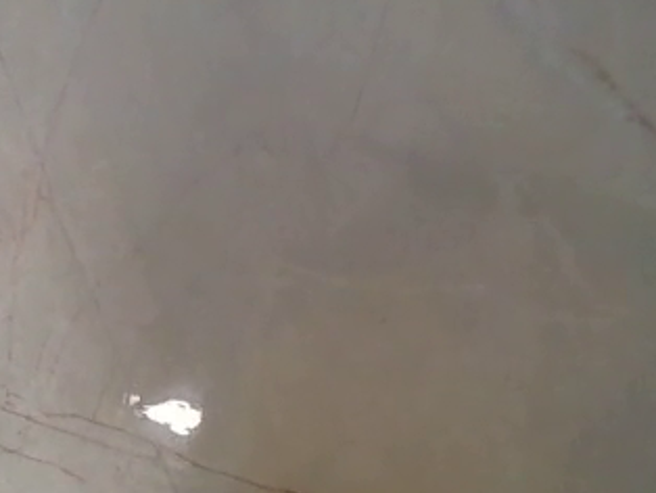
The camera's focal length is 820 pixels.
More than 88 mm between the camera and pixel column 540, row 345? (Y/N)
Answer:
N
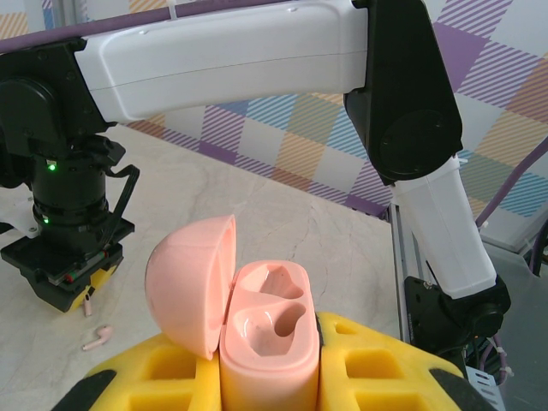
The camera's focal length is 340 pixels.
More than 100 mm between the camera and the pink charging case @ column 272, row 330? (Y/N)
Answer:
N
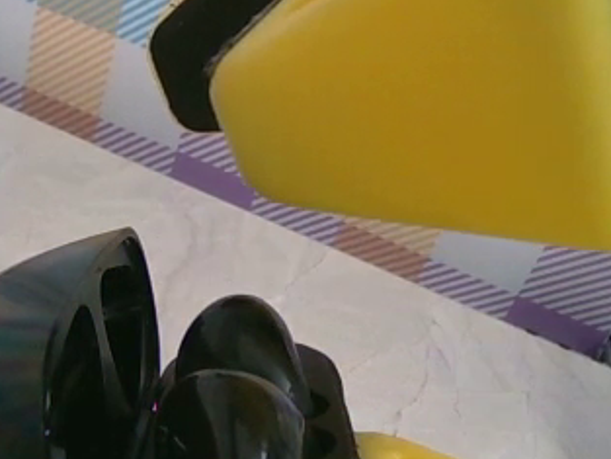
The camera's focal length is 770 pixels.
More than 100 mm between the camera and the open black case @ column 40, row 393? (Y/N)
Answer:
N
